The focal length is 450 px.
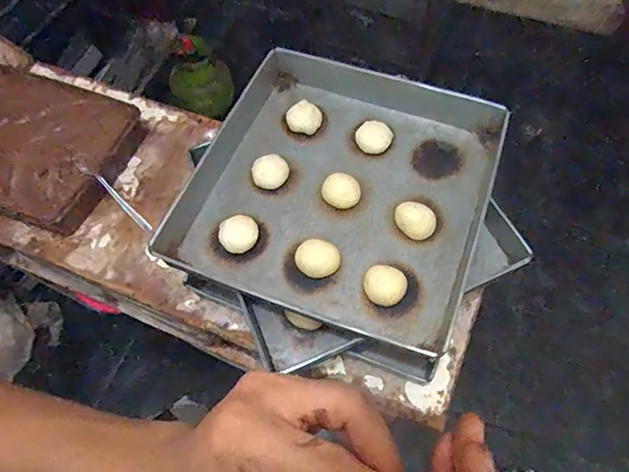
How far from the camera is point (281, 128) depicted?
79.4 cm

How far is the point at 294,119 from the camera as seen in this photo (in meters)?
0.752

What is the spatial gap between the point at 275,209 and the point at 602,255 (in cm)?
140.4

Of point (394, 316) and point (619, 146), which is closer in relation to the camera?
point (394, 316)

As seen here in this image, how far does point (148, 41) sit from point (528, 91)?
66.38 inches

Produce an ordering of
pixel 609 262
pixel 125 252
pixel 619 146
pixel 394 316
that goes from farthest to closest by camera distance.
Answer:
pixel 619 146, pixel 609 262, pixel 125 252, pixel 394 316

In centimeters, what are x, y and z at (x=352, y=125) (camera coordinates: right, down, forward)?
(6.5, -18.6, 75.1)

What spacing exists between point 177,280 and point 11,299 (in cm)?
111.6

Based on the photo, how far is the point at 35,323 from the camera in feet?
5.272

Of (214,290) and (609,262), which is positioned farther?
(609,262)

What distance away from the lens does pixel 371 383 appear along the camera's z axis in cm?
68.3

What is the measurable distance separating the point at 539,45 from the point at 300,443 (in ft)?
7.353

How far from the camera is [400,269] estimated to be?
1.987 feet

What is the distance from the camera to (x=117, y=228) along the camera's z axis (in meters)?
0.860

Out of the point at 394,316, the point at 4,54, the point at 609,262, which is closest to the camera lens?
the point at 394,316

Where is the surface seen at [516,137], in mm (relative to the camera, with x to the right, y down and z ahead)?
(903, -437, 1927)

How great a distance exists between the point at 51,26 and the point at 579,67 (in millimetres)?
2122

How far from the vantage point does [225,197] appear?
0.710 meters

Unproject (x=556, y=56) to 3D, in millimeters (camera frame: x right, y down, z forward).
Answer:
(1118, -828, 1981)

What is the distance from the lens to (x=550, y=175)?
6.061 ft

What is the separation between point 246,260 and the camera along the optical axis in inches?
26.49

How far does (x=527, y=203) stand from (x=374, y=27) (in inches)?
39.03

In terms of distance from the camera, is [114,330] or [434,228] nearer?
[434,228]
